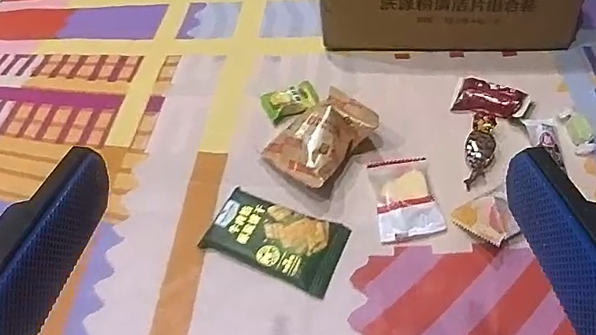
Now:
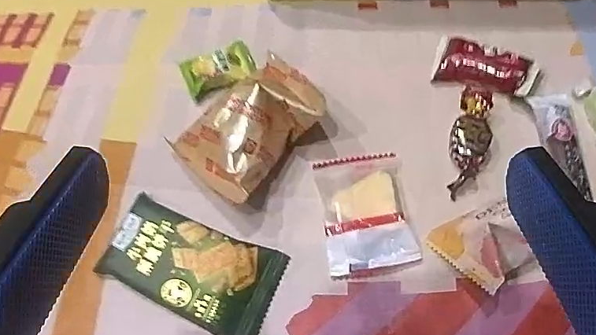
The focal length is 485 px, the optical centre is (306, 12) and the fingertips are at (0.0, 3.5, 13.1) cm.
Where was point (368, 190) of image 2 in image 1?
[407, 182]
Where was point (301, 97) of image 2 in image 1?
[359, 116]
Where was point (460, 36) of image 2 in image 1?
[472, 77]
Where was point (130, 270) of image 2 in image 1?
[230, 241]
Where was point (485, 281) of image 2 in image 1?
[492, 237]
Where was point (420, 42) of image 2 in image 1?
[442, 82]
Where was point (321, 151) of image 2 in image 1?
[372, 157]
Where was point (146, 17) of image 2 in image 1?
[226, 61]
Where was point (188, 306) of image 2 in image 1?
[277, 264]
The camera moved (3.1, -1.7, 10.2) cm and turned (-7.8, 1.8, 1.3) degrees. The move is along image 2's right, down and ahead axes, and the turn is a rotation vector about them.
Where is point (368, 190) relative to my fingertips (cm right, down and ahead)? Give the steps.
In image 1: (407, 182)
Lens distortion: small
Without the rotation = (407, 182) rotated by (7.8, -1.8, -1.3) degrees = (391, 108)
Disparity in y = 108 − 190 = -82 px
Pixels from centre = 108 − 12 = 96 px
Depth = (focal length × move down − pixels from centre × move ahead) / disparity = (485 × (-1.7) − 96 × 10.2) / (-82) = (-824.5 − 979.2) / (-82) = -1803.7 / (-82) = 22.0 cm
Right of the camera ≈ 3.0 cm
Down from the camera ≈ 8.5 cm
Offset = (right, down, depth) − fingertips = (3.0, 8.5, 22.0) − (0.0, 3.5, 13.1) = (3.0, 5.0, 8.9) cm
Would the fingertips close on that exact spot? no
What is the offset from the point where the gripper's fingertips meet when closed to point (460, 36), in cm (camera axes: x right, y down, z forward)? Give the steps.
In image 1: (472, 77)
Lens distortion: too large to triangulate
Estimated depth ≈ 30.5 cm
Right of the camera ≈ 10.0 cm
Down from the camera ≈ 1.5 cm
Offset = (right, down, depth) − fingertips = (10.0, 1.5, 30.5) − (0.0, 3.5, 13.1) = (10.0, -2.0, 17.4) cm
Would the fingertips close on that exact spot? no
